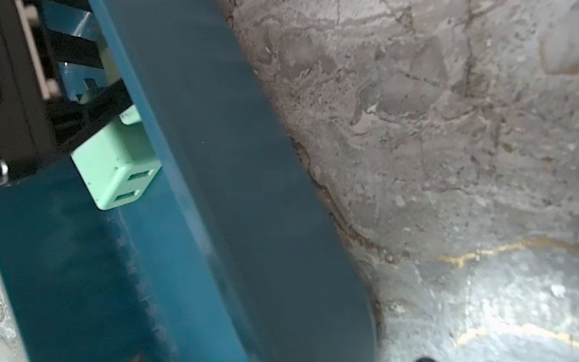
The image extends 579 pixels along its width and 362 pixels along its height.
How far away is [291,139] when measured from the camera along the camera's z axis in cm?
16.9

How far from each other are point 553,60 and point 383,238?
0.239 feet

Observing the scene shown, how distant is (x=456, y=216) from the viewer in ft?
0.44

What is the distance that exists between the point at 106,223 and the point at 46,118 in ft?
0.47

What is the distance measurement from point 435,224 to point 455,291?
2.0 cm

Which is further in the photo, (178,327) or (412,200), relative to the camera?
(178,327)

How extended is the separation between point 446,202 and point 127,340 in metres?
0.19

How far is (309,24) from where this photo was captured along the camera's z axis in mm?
153

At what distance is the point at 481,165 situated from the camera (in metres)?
0.13

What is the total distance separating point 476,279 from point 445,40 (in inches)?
2.67

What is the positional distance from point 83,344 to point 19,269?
1.99 inches

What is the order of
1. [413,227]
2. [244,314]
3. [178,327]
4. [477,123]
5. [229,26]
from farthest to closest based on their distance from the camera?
[178,327], [229,26], [413,227], [477,123], [244,314]

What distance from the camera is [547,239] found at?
0.12 meters

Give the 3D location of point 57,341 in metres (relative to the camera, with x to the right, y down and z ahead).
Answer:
(-0.121, 0.077, 0.234)

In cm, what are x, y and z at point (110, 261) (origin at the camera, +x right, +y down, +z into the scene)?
(-10.5, 4.3, 25.9)

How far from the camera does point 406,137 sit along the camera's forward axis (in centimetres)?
13.9

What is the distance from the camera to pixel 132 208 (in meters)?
0.25

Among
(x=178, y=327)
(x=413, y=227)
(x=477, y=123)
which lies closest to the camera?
(x=477, y=123)

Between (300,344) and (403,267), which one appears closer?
(300,344)

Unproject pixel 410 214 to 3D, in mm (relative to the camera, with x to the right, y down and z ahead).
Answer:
(39, 10, 145)

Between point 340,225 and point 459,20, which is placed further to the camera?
point 340,225

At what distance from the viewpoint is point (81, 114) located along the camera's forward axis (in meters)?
0.15

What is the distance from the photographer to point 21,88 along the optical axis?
128mm
